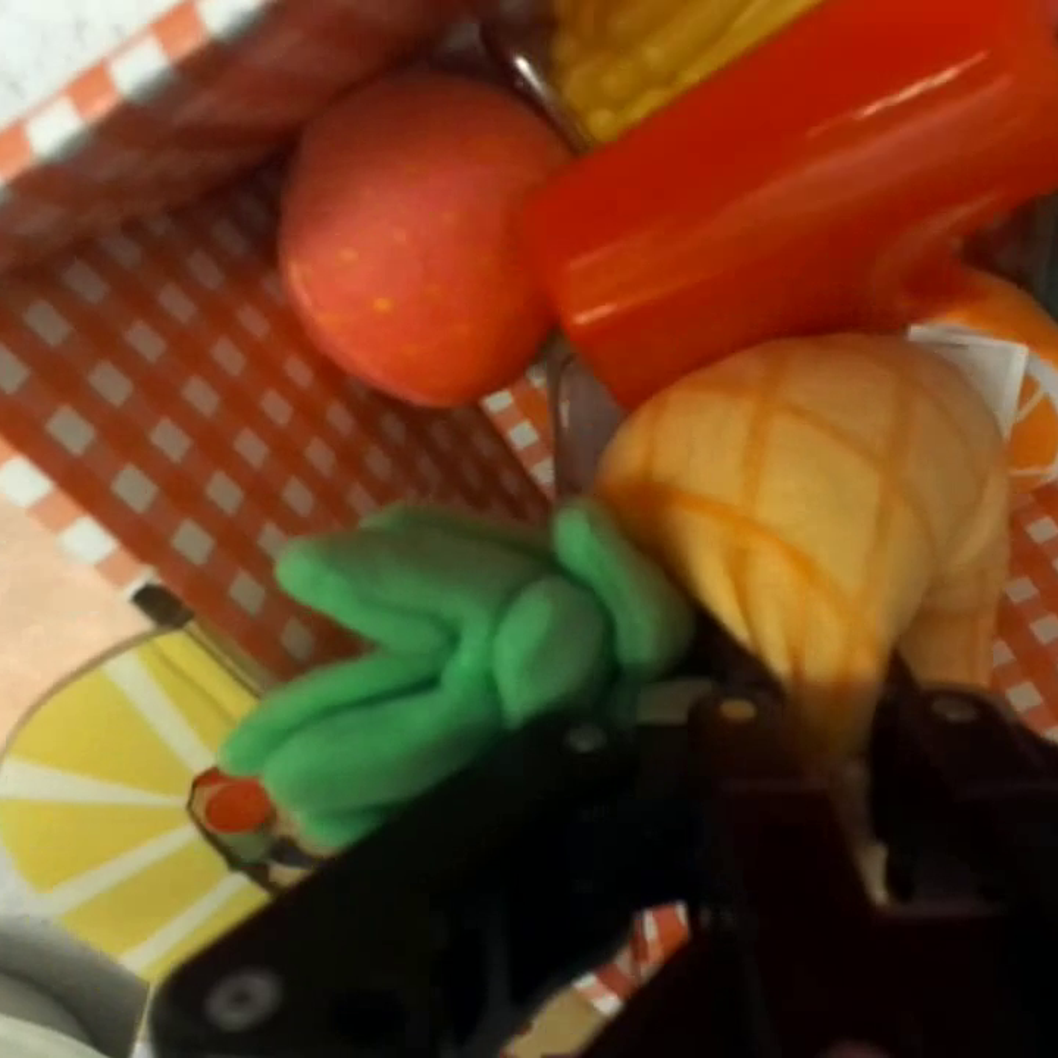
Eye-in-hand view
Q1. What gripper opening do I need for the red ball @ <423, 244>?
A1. approximately 3.6cm

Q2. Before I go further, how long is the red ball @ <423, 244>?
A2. approximately 5.1cm

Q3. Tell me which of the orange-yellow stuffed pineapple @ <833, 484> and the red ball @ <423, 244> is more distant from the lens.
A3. the red ball

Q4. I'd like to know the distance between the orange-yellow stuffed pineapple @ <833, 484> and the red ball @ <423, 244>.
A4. approximately 7.2cm

